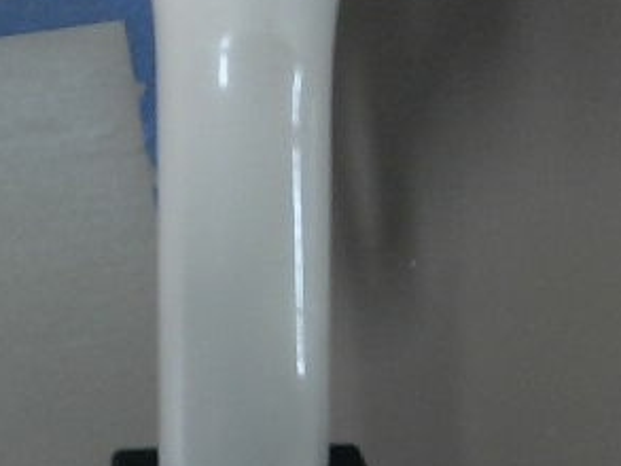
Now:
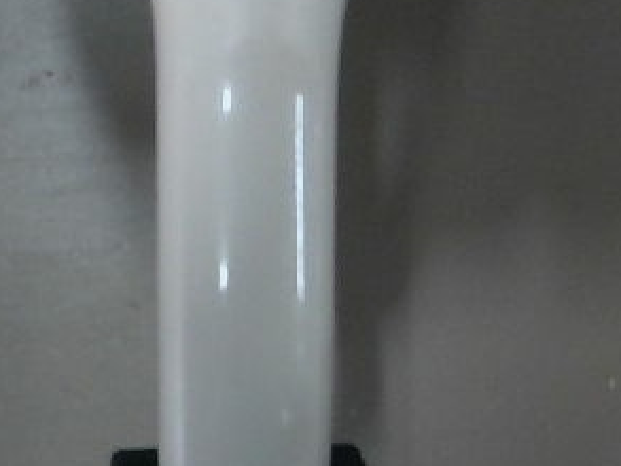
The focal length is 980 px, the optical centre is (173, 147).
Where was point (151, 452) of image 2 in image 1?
on the gripper
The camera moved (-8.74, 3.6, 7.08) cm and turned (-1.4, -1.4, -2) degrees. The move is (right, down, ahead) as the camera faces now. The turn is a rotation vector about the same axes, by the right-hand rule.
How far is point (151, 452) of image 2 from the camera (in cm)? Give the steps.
Same point in image 1: it moves with the camera, so can't triangulate
Depth ≈ 15.4 cm
